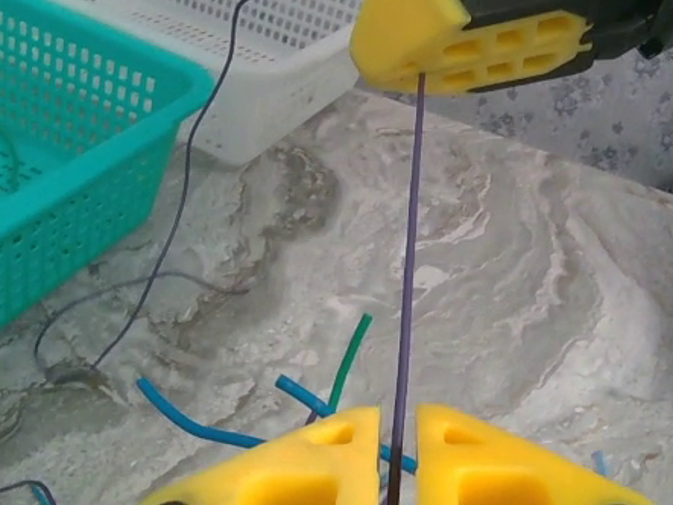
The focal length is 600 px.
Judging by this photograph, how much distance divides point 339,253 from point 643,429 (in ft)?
0.727

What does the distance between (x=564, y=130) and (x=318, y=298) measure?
0.379m

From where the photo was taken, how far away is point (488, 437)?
0.080m

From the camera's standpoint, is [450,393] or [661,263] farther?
[661,263]

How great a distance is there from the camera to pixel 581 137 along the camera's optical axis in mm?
614

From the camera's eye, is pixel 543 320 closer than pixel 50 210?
No

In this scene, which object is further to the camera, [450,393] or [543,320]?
[543,320]

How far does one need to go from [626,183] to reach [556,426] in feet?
0.987

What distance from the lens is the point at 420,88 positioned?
0.173 metres

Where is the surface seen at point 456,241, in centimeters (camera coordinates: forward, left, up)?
(44.7, -9.1, 0.9)

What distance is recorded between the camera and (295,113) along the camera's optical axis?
18.77 inches

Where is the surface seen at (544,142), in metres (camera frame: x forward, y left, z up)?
(0.632, -0.228, 0.121)

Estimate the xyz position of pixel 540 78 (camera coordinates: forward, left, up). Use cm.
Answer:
(17.9, -6.3, 5.4)

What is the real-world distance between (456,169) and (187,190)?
0.748 feet

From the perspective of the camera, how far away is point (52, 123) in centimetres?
43.0

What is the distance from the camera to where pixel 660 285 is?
1.453 ft

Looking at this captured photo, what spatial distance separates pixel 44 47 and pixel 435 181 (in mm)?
303

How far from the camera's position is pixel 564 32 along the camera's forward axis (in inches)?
5.90

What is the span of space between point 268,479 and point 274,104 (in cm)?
37.2

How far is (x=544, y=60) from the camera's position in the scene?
16.7 centimetres

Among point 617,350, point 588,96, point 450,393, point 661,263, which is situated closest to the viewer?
point 450,393

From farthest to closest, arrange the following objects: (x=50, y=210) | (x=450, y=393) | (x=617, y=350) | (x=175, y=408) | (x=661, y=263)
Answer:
(x=661, y=263) → (x=617, y=350) → (x=450, y=393) → (x=175, y=408) → (x=50, y=210)

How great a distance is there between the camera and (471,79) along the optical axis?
0.174 metres
